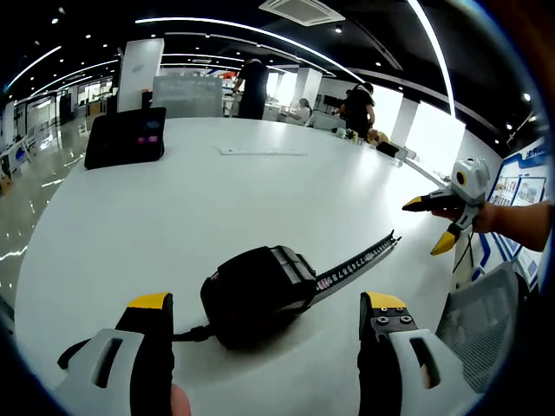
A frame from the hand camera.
The spot at (374, 227) vs the spot at (266, 178): is the first one nearer the camera?
(1) Yes (2) No
1
How far does the camera sit from the spot at (308, 315)?
(1) 0.063 metres (2) 0.279 metres (3) 0.170 metres (4) 0.104 metres
3
depth from camera for the spot at (290, 97)
(1) 25.298 metres (2) 11.899 metres (3) 5.596 metres (4) 2.632 metres
3
Tell me if the spot at (303, 152) is farther away than the spot at (344, 87).
(1) Yes (2) No
2
Say how far the spot at (374, 227) is from the spot at (344, 87).
(1) 30.707 metres (2) 6.707 metres (3) 65.706 metres (4) 14.351 metres
2
how far away is the spot at (219, 234) from the camera in this shot
(1) 0.409 metres (2) 0.241 metres (3) 0.142 metres (4) 0.084 metres
2
Q: distance between the spot at (219, 234) and the spot at (266, 178)?
(1) 0.095 metres (2) 0.207 metres (3) 0.044 metres (4) 0.449 metres
2
Compute the norm of the vector from the spot at (303, 152) to the spot at (290, 97).
(1) 12.382 metres (2) 6.251 metres
2
